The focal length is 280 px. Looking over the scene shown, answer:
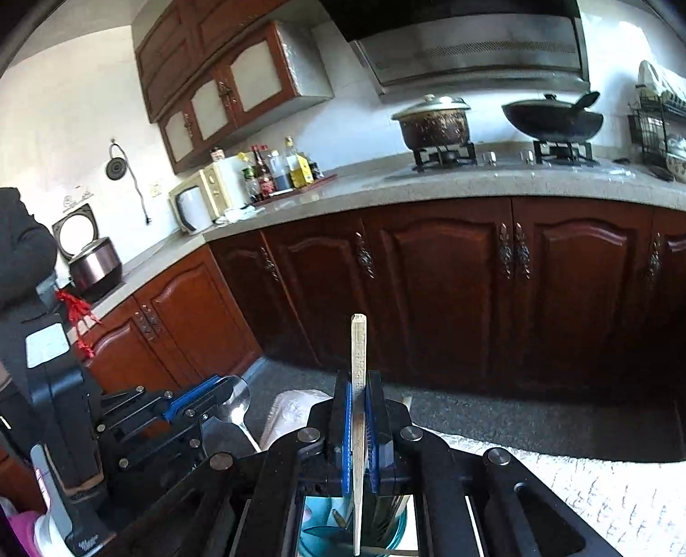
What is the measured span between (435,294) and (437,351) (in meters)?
0.226

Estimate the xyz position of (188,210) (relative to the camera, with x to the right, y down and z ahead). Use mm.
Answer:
(-738, -344, 1176)

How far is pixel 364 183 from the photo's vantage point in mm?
813

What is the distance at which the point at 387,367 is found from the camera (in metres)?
1.049

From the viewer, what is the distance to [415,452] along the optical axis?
0.220ft

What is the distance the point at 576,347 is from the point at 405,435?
0.861m

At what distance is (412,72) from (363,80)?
0.831ft

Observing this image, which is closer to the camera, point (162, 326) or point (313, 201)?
point (313, 201)

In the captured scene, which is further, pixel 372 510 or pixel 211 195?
pixel 211 195

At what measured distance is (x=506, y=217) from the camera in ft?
1.880

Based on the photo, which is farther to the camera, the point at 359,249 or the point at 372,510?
the point at 359,249

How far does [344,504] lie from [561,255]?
26.99 inches

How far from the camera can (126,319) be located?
857 mm

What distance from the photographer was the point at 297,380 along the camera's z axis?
129.4 centimetres

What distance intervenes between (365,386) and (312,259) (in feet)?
2.780

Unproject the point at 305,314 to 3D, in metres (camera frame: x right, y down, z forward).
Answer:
(-0.149, 0.142, 1.108)

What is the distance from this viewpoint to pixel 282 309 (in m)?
1.164

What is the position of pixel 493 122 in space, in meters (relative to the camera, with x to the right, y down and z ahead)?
(0.587, -0.646, 0.884)

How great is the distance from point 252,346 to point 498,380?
1.193 m

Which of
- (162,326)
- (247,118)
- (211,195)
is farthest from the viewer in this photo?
(211,195)

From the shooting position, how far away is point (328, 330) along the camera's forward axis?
3.577ft

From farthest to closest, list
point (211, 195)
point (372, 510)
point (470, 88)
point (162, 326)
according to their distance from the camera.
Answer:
point (211, 195)
point (162, 326)
point (470, 88)
point (372, 510)

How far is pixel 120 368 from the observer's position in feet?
2.668
